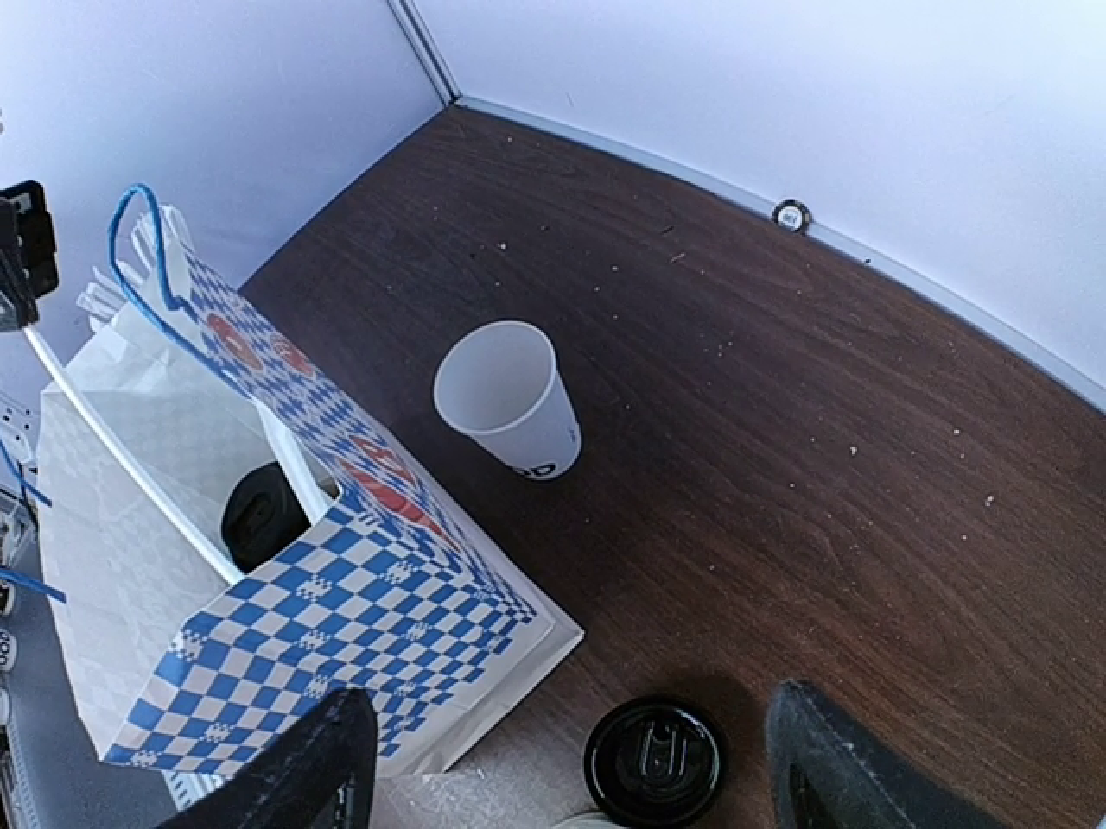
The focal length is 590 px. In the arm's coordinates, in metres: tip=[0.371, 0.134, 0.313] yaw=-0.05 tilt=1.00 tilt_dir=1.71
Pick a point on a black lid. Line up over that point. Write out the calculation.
Black lid: pixel (654, 760)
Going straight down, the gripper lands at: (695, 728)
Gap right in the picture ≈ -0.028 m
Gap up in the picture ≈ -0.019 m
Picture right, in the arm's axes = (cos(yaw), sin(yaw)) = (cos(-0.05), sin(-0.05)) = (0.999, -0.050)
Picture up, in the arm's axes = (-sin(yaw), cos(yaw)) = (0.050, 0.999)
Move = gap right × picture right + gap up × picture up = -0.028 × (0.999, -0.050) + (-0.019) × (0.050, 0.999) = (-0.029, -0.018) m
Target = tip + move = (0.371, 0.134) + (-0.029, -0.018) = (0.342, 0.116) m
Length of the move = √((-0.029)² + (-0.018)²) = 0.034 m
Lined up already (within 0.02 m)? 0.034 ≥ 0.02, so no
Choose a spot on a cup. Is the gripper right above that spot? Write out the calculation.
Cup: pixel (502, 392)
Going straight down, the gripper lands at: (695, 728)
Gap right in the picture ≈ -0.116 m
Gap up in the picture ≈ 0.239 m
Picture right, in the arm's axes = (cos(yaw), sin(yaw)) = (cos(-0.05), sin(-0.05)) = (0.999, -0.050)
Picture up, in the arm's axes = (-sin(yaw), cos(yaw)) = (0.050, 0.999)
Move = gap right × picture right + gap up × picture up = -0.116 × (0.999, -0.050) + 0.239 × (0.050, 0.999) = (-0.104, 0.245) m
Target = tip + move = (0.371, 0.134) + (-0.104, 0.245) = (0.267, 0.379) m
Length of the move = √((-0.104)² + 0.245²) = 0.266 m
Lined up (within 0.02 m)? 0.266 ≥ 0.02, so no
